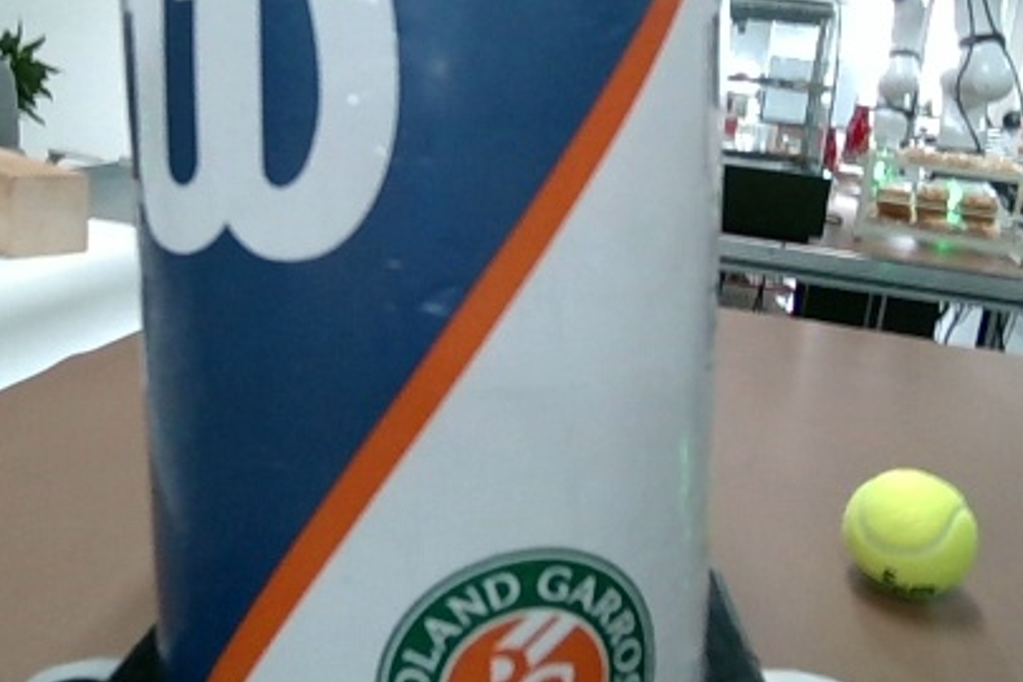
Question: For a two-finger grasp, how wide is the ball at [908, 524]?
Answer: It's about 67 millimeters across.

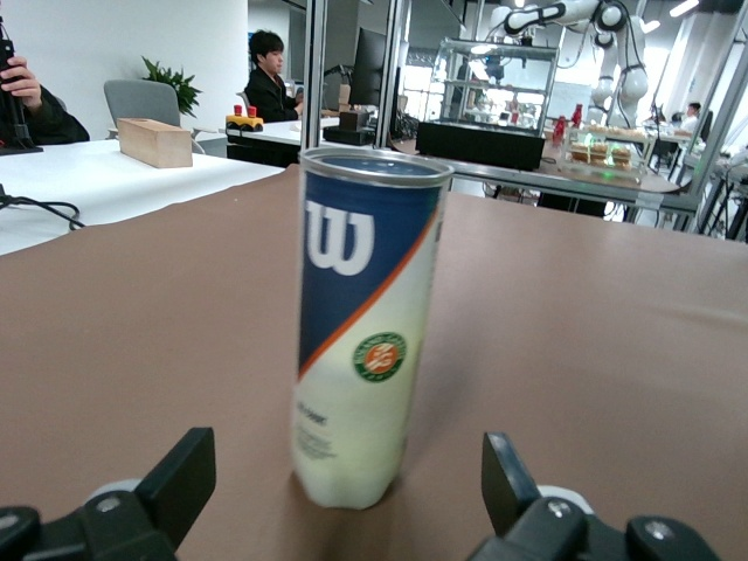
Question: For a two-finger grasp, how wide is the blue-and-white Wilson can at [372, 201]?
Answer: It's about 65 millimeters across.

